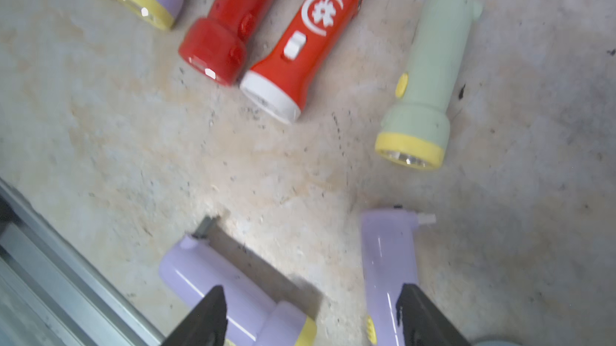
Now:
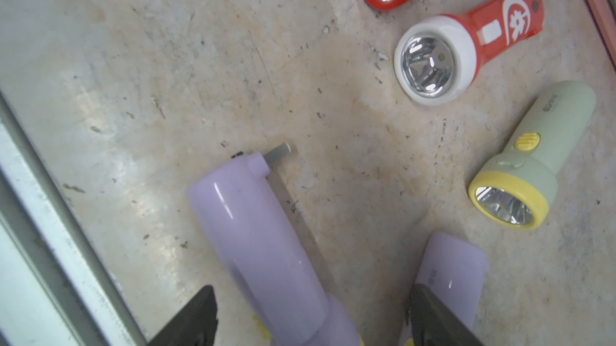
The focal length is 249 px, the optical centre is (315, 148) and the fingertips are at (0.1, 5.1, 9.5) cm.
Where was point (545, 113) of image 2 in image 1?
[412, 46]
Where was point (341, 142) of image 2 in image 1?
[255, 186]
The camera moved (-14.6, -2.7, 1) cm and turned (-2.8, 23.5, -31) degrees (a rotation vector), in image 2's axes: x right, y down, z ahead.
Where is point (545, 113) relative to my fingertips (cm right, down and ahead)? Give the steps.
Match in image 1: (412, 46)
Lens distortion: small
With the camera's turn undone = (412, 46) rotated by (2.8, -23.5, 31) degrees = (348, 77)
Disparity in x = 348 − 545 = -197 px
Pixels from centre = 348 − 315 = 33 px
Depth = (focal length × move right − pixels from centre × move ahead) / disparity = (249 × (-14.6) − 33 × 1) / (-197) = (-3635.4 − 33) / (-197) = -3668.4 / (-197) = 18.6 cm
Right of the camera = (x − centre x) × depth / focal length = (545 − 315) × 18.6 / 249 = 17.2 cm
Down from the camera = (y − centre y) × depth / focal length = (113 − 148) × 18.6 / 249 = -2.6 cm
From the fingertips = (right, down, depth) − fingertips = (17.2, -2.6, 18.6) − (0.1, 5.1, 9.5) = (17.1, -7.7, 9.1) cm
Between the fingers? no
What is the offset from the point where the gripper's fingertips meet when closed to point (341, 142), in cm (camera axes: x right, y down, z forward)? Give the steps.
Match in image 1: (255, 186)
Lens distortion: small
With the camera's turn undone = (255, 186) rotated by (2.8, -23.5, 31) degrees = (122, 105)
Disparity in x = 122 − 341 = -219 px
Pixels from centre = 122 − 315 = -193 px
Depth = (focal length × move right − pixels from centre × move ahead) / disparity = (249 × (-14.6) − (-193) × 1) / (-219) = (-3635.4 − (-193)) / (-219) = -3442.4 / (-219) = 15.7 cm
Right of the camera = (x − centre x) × depth / focal length = (341 − 315) × 15.7 / 249 = 1.6 cm
Down from the camera = (y − centre y) × depth / focal length = (142 − 148) × 15.7 / 249 = -0.4 cm
From the fingertips = (right, down, depth) − fingertips = (1.6, -0.4, 15.7) − (0.1, 5.1, 9.5) = (1.5, -5.5, 6.2) cm
Between the fingers? no
